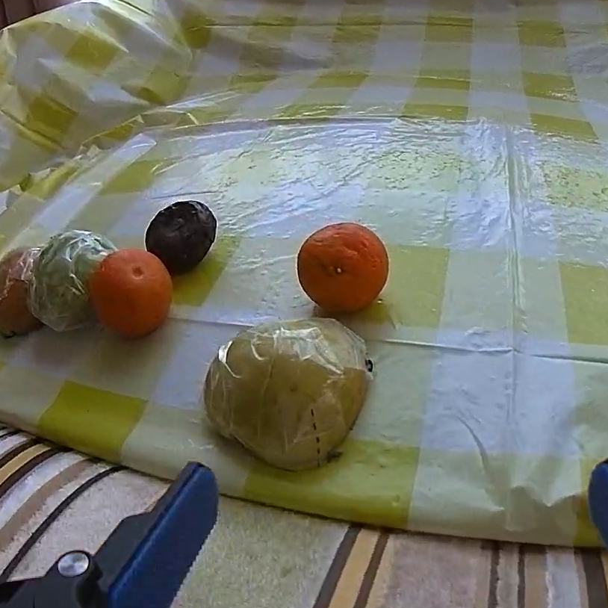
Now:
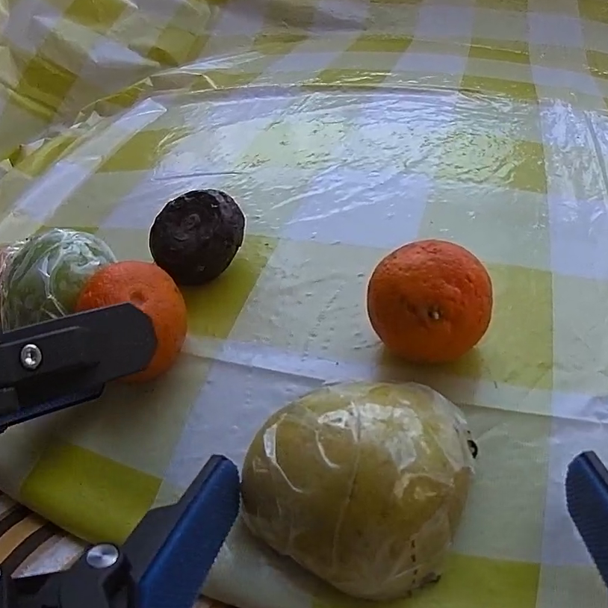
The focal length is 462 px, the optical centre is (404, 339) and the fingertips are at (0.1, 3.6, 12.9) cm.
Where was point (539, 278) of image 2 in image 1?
[439, 253]
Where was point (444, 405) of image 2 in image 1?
[347, 333]
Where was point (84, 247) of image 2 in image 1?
[96, 242]
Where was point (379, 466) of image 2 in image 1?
[289, 358]
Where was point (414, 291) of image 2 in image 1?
[324, 255]
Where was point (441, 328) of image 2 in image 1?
[342, 278]
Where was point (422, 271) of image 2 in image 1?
[330, 241]
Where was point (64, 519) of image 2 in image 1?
[70, 438]
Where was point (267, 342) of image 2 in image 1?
[231, 306]
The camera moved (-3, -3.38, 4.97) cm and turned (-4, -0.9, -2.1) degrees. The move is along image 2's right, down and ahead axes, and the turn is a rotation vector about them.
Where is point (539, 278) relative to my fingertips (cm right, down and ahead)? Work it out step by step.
In image 1: (439, 253)
Lens distortion: small
Corrected for the turn = (439, 253) rotated by (4, 0.9, 2.1) degrees = (451, 221)
Disparity in x = 451 - 539 = -88 px
Pixels from centre = 451 - 404 = 47 px
Depth = (focal length · move right - pixels from centre · move ahead) / disparity = (462 · (-3) - 47 · 4.97) / (-88) = (-1386 - 233.59) / (-88) = -1619.59 / (-88) = 18.4 cm
Right of the camera ≈ 5.6 cm
Down from the camera ≈ -2.5 cm
Offset = (right, down, depth) - fingertips = (5.6, -2.5, 18.4) - (0.1, 3.6, 12.9) = (5.5, -6.1, 5.5) cm
Between the fingers? no
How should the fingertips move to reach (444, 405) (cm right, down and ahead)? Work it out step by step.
In image 1: (347, 333)
Lens distortion: small
Corrected for the turn = (347, 333) rotated by (4, 0.9, 2.1) degrees = (355, 299)
Disparity in y = 299 - 405 = -106 px
Pixels from centre = 299 - 339 = -40 px
Depth = (focal length · move down - pixels from centre · move ahead) / disparity = (462 · (-3.38) - (-40) · 4.97) / (-106) = (-1561.56 - (-198.8)) / (-106) = -1362.76 / (-106) = 12.9 cm
Right of the camera = (x - centre x) · depth / focal length = (444 - 404) · 12.9 / 462 = 1.1 cm
Down from the camera = (y - centre y) · depth / focal length = (405 - 339) · 12.9 / 462 = 1.8 cm
Offset = (right, down, depth) - fingertips = (1.1, 1.8, 12.9) - (0.1, 3.6, 12.9) = (1.0, -1.8, 0.0) cm
Between the fingers? maybe
